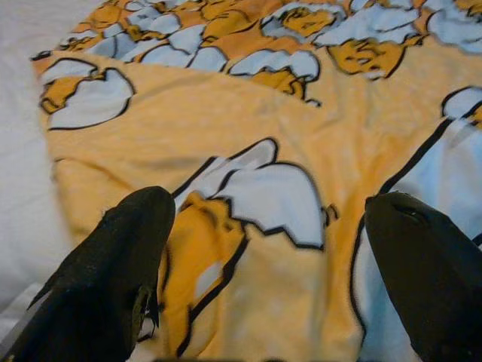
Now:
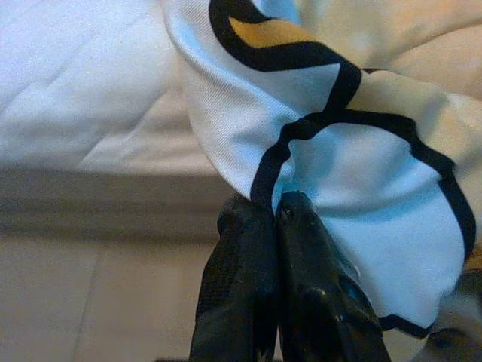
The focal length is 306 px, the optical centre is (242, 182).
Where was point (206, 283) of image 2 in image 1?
on the gripper
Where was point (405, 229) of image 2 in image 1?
out of view
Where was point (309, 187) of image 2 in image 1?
out of view
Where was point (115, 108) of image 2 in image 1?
out of view
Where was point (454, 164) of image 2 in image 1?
out of view
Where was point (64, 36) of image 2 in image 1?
out of view
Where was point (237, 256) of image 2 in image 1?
on the gripper
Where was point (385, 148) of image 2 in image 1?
out of view
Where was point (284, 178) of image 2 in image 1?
out of view
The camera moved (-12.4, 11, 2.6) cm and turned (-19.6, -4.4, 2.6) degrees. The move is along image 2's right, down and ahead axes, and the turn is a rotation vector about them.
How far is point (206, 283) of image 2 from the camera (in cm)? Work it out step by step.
In image 1: it moves with the camera, so can't triangulate
Depth ≈ 6.1 cm
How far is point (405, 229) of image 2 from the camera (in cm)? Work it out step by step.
In image 1: out of view, so can't triangulate
Depth ≈ 10.3 cm
